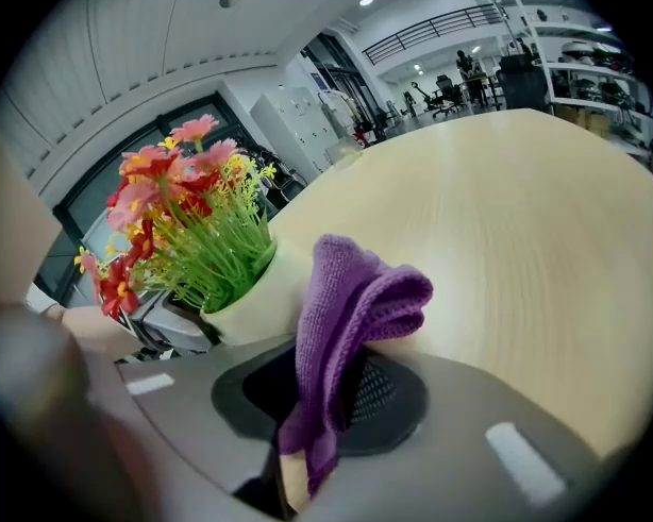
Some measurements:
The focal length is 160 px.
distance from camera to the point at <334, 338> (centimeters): 8.3
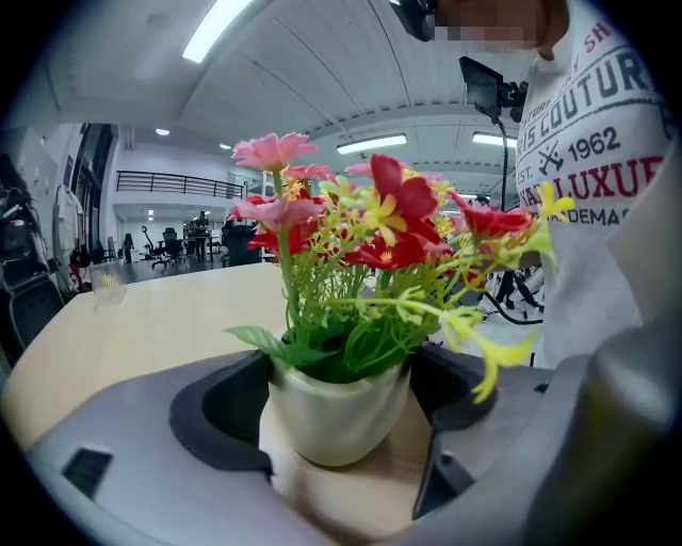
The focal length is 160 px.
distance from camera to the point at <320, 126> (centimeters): 230.0
